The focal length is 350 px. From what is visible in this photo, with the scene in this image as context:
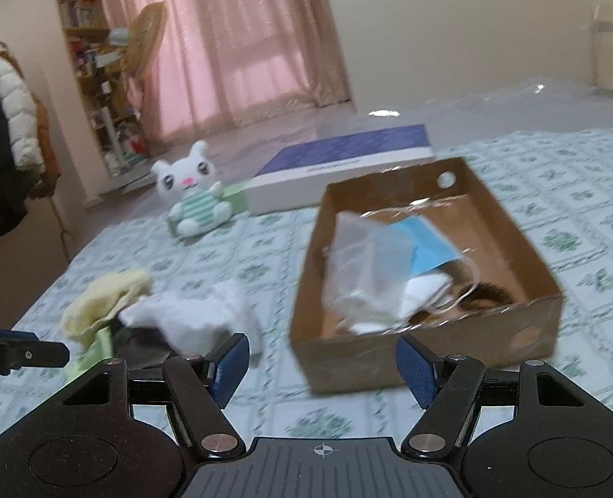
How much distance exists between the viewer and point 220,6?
70.39 inches

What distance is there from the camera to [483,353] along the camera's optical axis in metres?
0.24

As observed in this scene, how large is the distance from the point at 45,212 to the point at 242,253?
1.44m

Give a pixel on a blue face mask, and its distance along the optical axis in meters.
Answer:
(428,246), 0.394 meters

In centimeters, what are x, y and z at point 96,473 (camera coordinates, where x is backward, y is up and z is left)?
(-4.2, -3.7, 3.5)

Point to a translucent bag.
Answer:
(366,269)

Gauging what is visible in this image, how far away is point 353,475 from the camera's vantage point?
0.159 feet

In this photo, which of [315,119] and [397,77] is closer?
[397,77]

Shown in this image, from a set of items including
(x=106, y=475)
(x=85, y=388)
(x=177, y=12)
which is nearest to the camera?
(x=106, y=475)

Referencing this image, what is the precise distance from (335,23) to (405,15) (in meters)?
0.29

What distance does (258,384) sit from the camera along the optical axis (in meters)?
0.31

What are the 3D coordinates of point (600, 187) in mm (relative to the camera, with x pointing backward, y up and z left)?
(-409, 100, -458)

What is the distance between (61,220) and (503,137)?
6.132 ft

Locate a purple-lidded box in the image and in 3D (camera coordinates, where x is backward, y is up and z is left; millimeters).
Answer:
(347, 165), at (-603, 145, -71)

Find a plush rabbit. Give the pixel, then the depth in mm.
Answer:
(193,198), 653 mm

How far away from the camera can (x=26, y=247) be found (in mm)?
1252

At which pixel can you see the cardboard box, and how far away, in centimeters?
[495, 228], 37.4 centimeters

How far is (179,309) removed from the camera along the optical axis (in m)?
0.35

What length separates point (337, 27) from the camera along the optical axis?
3.985ft

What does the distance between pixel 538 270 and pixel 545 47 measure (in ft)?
5.00

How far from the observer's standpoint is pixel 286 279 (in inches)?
18.10
